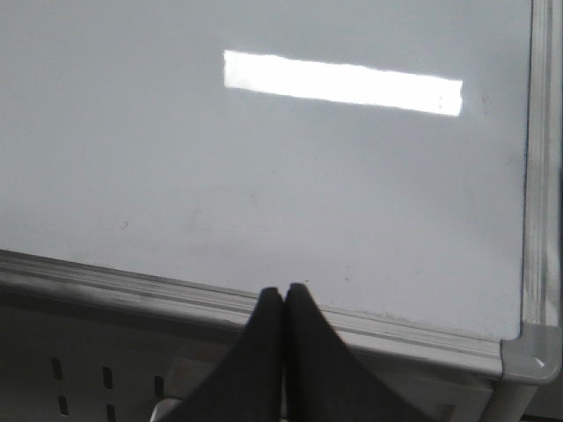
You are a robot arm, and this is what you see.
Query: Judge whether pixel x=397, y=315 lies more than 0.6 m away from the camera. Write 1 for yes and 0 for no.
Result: 0
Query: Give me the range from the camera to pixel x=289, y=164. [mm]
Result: 248
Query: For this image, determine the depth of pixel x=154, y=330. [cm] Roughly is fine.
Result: 28
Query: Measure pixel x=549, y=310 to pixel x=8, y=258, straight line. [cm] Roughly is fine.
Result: 29
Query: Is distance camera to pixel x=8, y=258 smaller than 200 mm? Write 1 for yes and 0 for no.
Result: 0
